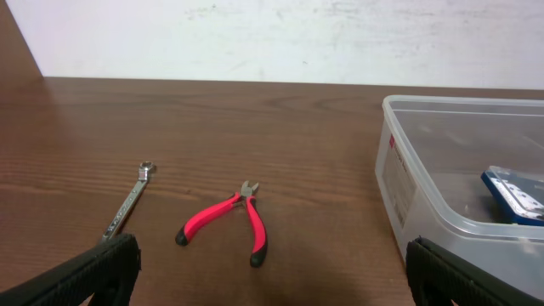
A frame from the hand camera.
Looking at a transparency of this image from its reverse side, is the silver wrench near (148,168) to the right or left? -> right
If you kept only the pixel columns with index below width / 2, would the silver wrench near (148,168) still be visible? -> yes
